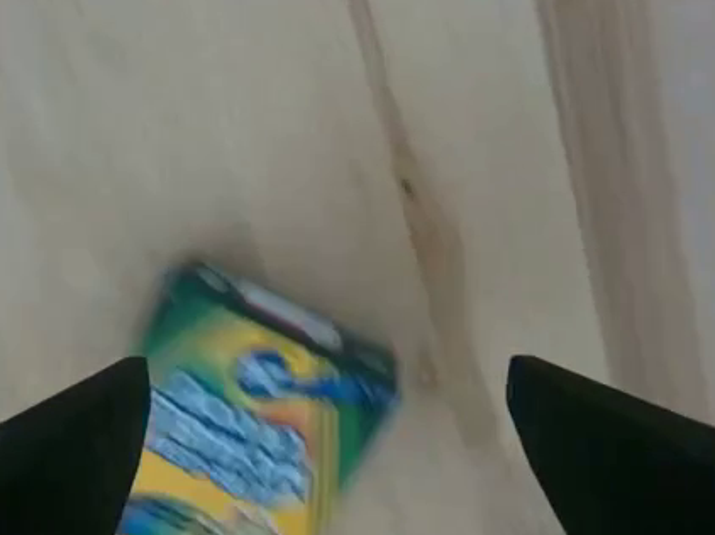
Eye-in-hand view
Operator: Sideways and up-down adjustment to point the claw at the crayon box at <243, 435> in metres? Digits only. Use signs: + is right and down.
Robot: (-0.021, +0.037)
